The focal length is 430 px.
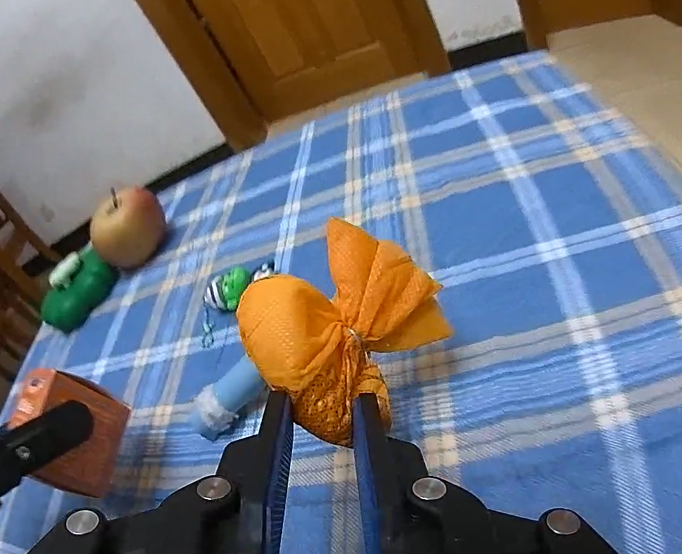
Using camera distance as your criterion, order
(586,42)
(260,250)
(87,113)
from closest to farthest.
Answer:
(260,250) → (586,42) → (87,113)

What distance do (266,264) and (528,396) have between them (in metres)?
0.174

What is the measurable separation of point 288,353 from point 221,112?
1816 millimetres

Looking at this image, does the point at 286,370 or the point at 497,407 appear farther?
the point at 497,407

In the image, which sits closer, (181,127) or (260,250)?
(260,250)

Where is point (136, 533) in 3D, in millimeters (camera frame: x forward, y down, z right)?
(63, 47, -37)

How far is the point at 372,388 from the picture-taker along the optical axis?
11.8 cm

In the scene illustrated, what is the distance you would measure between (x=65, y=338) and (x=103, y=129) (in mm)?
1740

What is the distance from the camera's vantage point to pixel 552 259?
0.187 metres

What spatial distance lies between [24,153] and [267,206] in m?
2.121

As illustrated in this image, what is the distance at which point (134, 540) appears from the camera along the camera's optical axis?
0.062 meters

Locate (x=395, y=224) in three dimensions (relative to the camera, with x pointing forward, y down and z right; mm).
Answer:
(251, -31, 32)

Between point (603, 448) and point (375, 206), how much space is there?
0.193 m

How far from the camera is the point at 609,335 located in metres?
0.150

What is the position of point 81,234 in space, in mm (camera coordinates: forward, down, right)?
(2093, -249, -1424)

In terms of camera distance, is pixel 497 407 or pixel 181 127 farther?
pixel 181 127

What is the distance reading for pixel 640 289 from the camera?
0.511 feet

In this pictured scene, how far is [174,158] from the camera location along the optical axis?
1.837 m

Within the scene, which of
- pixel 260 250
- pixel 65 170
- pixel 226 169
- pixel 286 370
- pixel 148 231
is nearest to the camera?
pixel 286 370

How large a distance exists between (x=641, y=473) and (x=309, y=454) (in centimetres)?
13.1

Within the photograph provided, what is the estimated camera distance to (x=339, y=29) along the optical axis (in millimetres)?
1674

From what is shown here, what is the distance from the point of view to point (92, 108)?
63.08 inches

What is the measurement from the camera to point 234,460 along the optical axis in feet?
0.284
